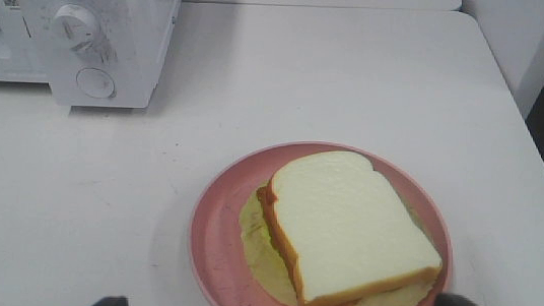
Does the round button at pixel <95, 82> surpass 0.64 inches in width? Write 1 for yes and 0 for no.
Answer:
1
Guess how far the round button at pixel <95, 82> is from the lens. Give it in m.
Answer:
~0.491 meters
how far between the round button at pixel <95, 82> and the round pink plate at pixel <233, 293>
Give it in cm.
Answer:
~25.2 centimeters
